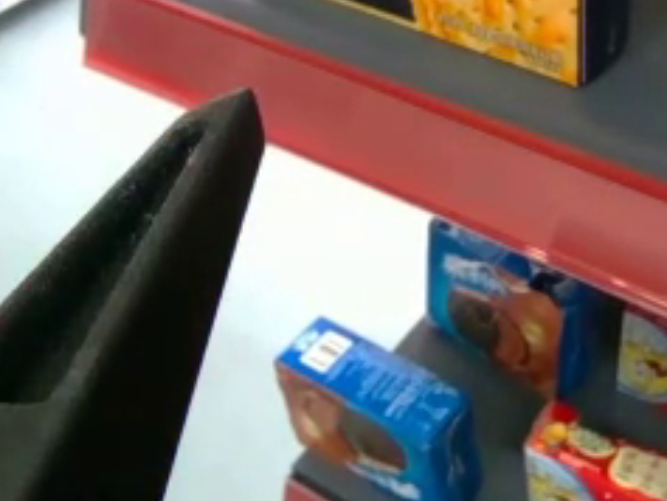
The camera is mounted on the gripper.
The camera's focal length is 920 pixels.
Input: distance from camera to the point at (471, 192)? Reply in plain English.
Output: The estimated depth of the point at (471, 192) from the camera is 320 millimeters.
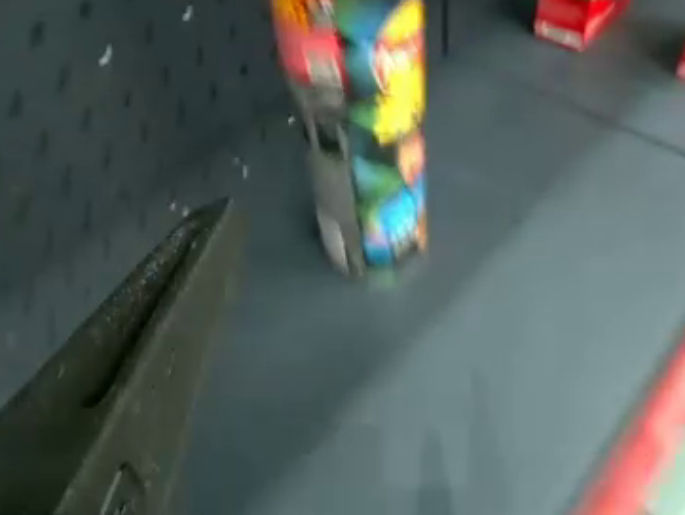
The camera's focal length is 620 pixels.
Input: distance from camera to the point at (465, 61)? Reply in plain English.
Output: The estimated depth of the point at (465, 61) from the camera is 525 millimeters.
